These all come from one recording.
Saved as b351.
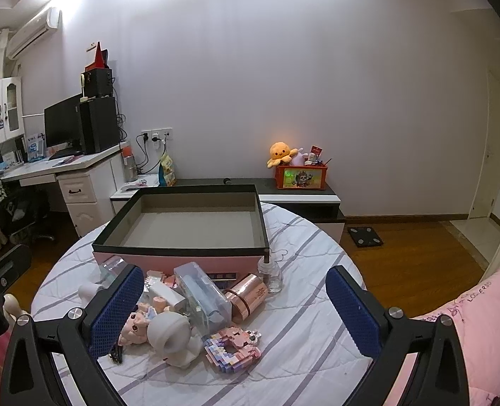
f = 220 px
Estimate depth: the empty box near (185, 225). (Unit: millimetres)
438 mm
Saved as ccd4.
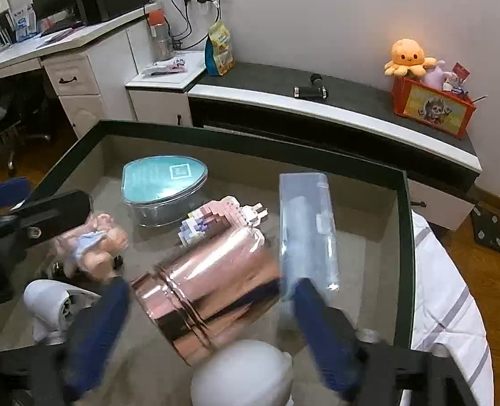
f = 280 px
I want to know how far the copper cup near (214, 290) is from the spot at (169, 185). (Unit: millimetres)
135 mm
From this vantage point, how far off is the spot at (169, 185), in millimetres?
204 mm
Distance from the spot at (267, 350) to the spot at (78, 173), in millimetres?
225 mm
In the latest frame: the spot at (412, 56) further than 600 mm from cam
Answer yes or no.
Yes
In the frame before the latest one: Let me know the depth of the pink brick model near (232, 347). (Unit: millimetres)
203 mm
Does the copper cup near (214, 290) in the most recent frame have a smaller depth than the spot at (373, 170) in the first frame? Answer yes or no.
Yes
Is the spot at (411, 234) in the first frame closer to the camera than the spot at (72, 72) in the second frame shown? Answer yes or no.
No
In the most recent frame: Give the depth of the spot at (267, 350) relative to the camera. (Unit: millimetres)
105 mm
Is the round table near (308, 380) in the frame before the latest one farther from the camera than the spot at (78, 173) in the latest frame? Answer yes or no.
No
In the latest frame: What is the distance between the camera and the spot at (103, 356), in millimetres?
69 mm
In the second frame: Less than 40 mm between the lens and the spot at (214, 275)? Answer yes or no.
No
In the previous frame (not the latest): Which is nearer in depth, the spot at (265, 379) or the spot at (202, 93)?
The spot at (265, 379)
